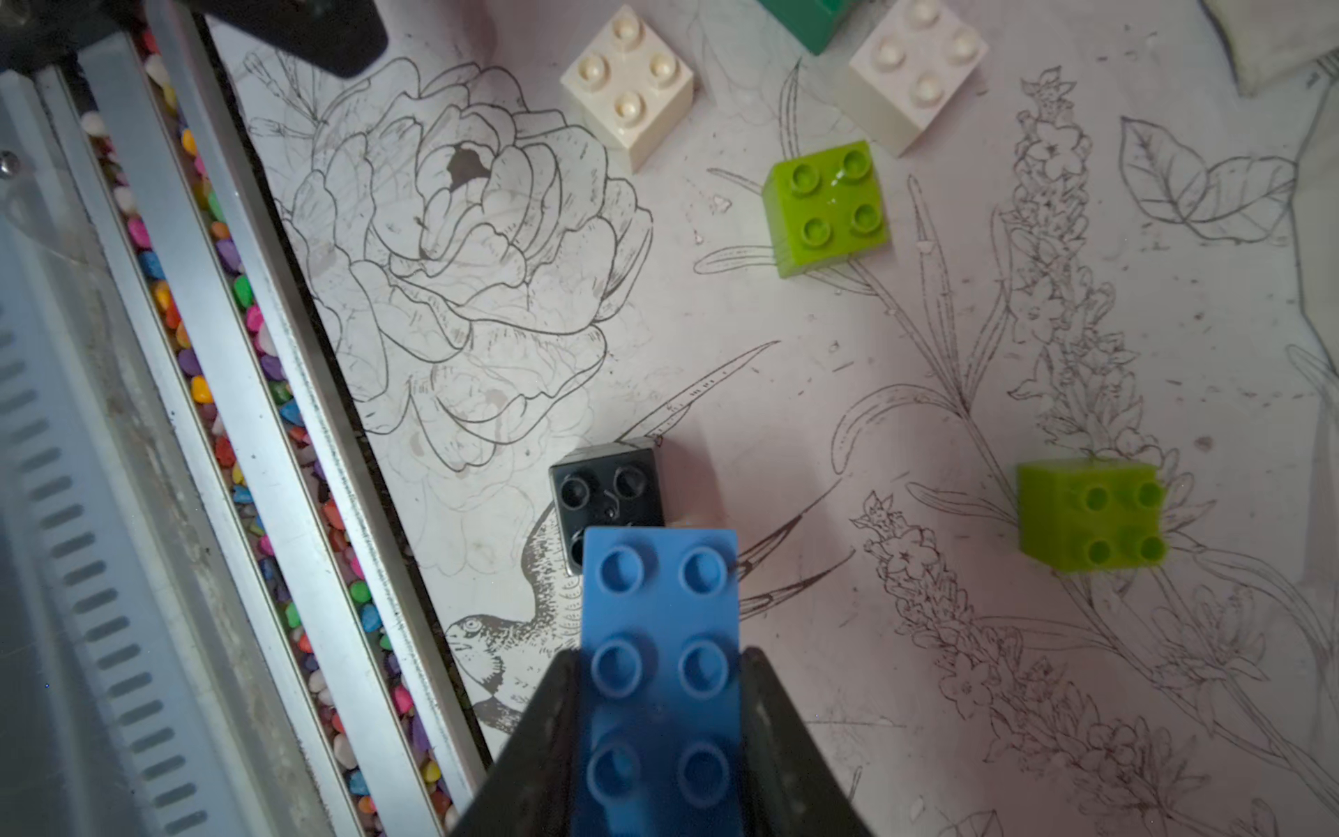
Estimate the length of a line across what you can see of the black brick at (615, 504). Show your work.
True size: about 3.1 cm
Opposite edges: (556, 514), (661, 498)
Size in the image = sqrt((661 - 556)^2 + (514 - 498)^2) = 106 px
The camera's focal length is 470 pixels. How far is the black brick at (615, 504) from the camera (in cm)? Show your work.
Distance = focal length * true size / size in the image = 470 * 3.1 / 106 = 13.7 cm
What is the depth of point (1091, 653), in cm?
17.4
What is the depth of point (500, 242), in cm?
17.5
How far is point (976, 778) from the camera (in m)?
0.18
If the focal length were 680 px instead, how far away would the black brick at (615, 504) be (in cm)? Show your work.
Distance = focal length * true size / size in the image = 680 * 3.1 / 106 = 19.9 cm
